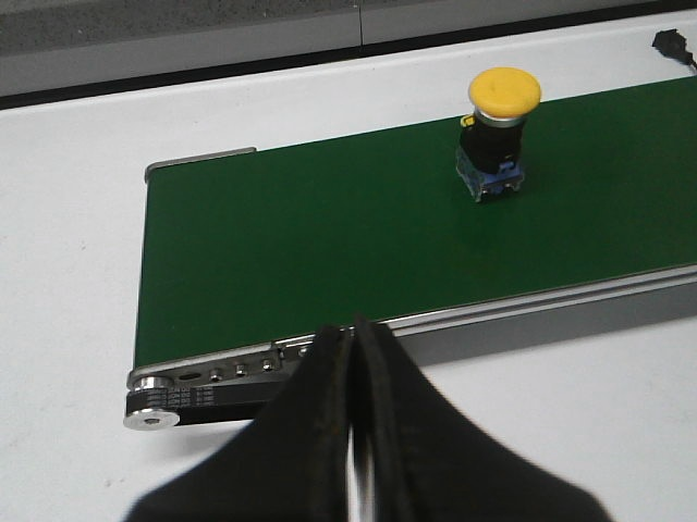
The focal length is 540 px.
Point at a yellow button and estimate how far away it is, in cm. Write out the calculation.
Pixel: (504, 91)
Endpoints: (469, 92), (540, 92)
Size in pixels = 540 − 469 = 71 px
Real size ≈ 3.6 cm
Distance = focal length × real size / size in pixels = 540 × 3.6 / 71 = 27.4 cm
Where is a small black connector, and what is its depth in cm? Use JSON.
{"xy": [671, 44], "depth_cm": 50.3}
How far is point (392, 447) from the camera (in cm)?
6.6
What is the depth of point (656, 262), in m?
0.30
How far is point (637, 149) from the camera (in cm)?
35.7
